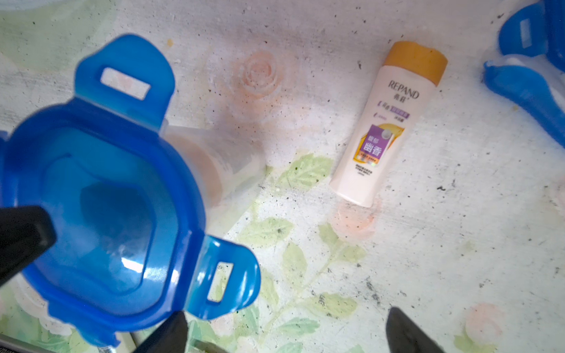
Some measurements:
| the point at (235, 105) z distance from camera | 21.9 cm |
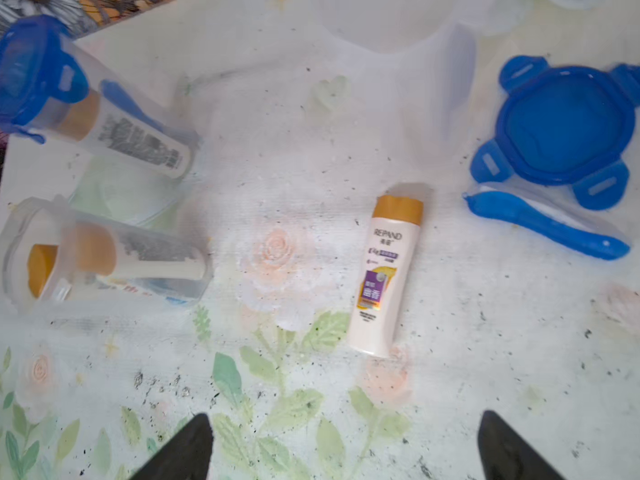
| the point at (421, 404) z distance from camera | 23.1 cm |
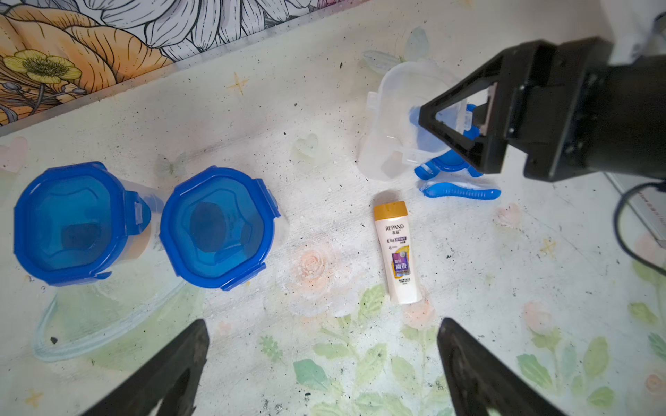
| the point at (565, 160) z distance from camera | 12.2 cm |
